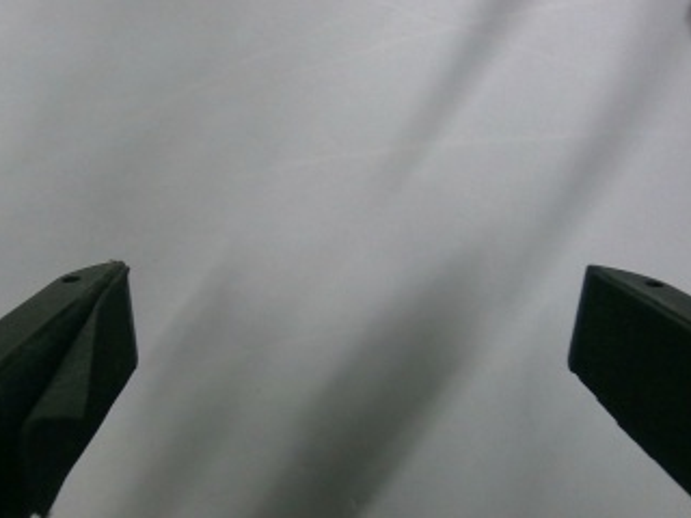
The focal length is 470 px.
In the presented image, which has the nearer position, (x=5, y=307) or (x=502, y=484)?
(x=5, y=307)

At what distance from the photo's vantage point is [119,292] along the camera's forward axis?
82mm

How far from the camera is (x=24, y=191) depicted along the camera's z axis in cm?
10.6

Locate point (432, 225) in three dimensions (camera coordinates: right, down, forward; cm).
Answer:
(2.2, -0.8, 12.0)

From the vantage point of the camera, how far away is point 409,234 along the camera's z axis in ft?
0.39

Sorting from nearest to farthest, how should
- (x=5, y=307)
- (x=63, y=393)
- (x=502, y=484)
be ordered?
(x=63, y=393)
(x=5, y=307)
(x=502, y=484)

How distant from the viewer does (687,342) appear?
7.3 cm

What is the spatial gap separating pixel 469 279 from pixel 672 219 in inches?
2.21

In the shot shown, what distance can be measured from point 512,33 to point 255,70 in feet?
0.21

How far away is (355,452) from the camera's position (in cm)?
12.1

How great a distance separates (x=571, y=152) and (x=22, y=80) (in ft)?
0.45

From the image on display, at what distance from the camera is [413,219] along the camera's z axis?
0.12 m

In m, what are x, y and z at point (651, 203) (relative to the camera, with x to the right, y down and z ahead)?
(0.079, -0.014, 0.128)

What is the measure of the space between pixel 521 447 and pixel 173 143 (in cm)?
11.9

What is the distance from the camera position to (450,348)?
0.12 meters

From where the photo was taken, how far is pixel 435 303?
122mm

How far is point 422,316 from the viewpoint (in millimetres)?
121

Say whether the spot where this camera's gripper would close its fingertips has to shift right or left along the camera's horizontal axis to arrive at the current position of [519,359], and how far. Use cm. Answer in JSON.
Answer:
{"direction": "right", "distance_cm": 4.4}

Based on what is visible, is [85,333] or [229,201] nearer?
[85,333]

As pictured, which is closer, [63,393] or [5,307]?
[63,393]

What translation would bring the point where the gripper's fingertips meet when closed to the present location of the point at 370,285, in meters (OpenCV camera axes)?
(0.005, 0.000, 0.006)

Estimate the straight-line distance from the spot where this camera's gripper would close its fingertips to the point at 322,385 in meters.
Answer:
0.03

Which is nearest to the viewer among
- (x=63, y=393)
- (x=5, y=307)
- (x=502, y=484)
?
(x=63, y=393)

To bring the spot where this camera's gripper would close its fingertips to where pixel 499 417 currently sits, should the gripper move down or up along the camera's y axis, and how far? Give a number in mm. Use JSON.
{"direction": "down", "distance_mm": 35}

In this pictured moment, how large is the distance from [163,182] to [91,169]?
17 mm

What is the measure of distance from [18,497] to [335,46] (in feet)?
0.36

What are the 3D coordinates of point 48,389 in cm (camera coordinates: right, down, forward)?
(-4.1, 1.8, 6.2)
